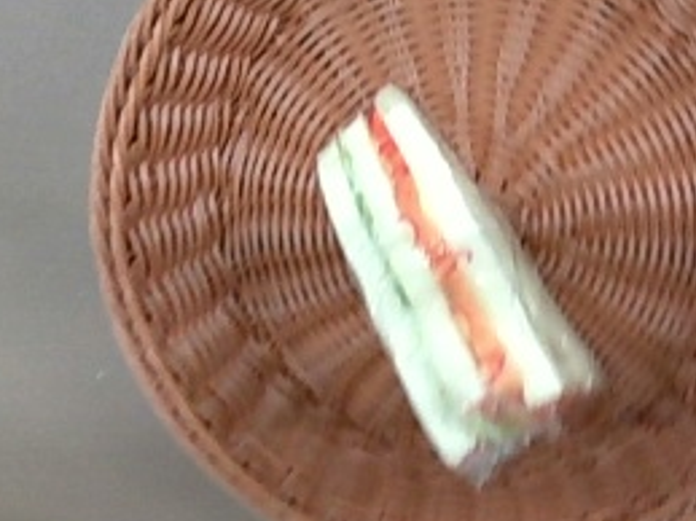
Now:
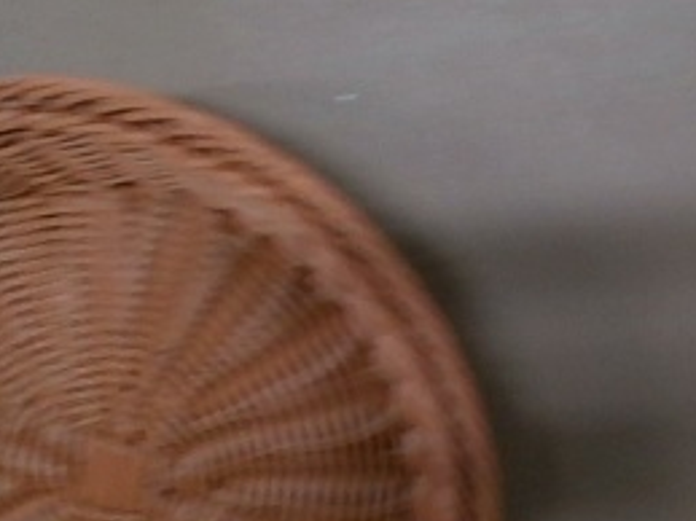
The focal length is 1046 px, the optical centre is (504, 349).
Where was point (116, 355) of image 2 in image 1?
[491, 107]
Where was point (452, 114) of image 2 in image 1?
out of view
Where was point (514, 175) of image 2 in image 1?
out of view
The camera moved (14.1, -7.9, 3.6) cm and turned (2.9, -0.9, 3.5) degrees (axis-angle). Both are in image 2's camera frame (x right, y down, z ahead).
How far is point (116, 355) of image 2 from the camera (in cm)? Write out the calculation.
Match in image 1: (491, 107)
Lens distortion: small
With the camera's turn undone = (491, 107) rotated by (-2.9, 0.9, -3.5) degrees = (494, 163)
Shift in x = 494 - 116 = 378 px
Pixels from centre = 494 - 504 = -10 px
Depth = (focal length × move right - pixels from centre × move ahead) / shift = (1046 × 14.1 - (-10) × 3.6) / 378 = (14748.6 - (-36)) / 378 = 14784.6 / 378 = 39.1 cm
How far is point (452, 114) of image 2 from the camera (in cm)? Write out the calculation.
Match in image 1: out of view, so can't triangulate
Depth by eye ≈ 37.2 cm
